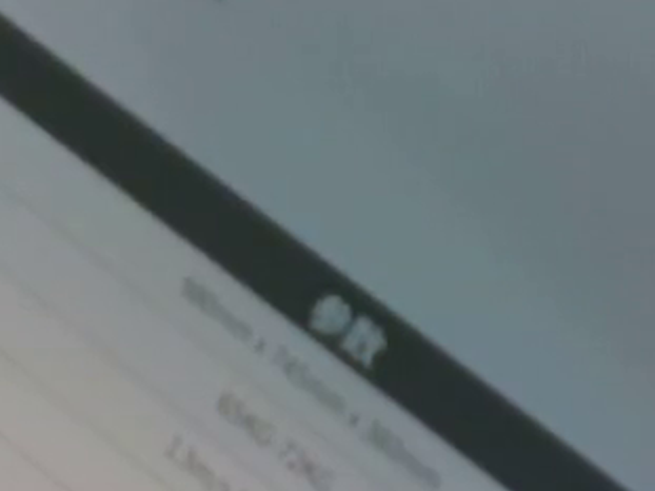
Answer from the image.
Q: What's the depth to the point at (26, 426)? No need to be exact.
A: 14 cm
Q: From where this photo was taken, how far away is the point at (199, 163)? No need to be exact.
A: 14 cm
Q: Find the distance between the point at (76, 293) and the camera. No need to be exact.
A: 14 cm
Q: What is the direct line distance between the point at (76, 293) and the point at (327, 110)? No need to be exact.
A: 3 cm
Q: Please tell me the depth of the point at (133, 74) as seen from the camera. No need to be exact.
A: 14 cm
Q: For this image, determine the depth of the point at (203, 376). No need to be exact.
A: 14 cm
